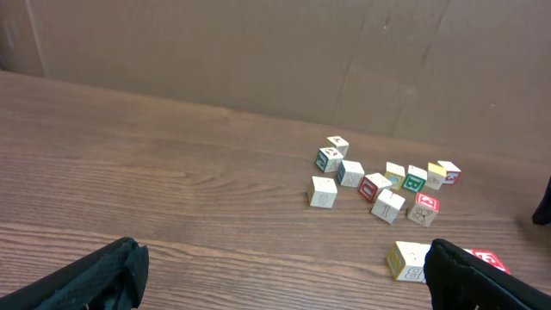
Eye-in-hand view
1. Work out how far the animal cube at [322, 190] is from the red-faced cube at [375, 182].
9.2 centimetres
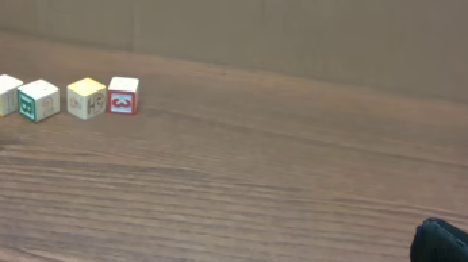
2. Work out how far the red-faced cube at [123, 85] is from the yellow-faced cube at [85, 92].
4.2 centimetres
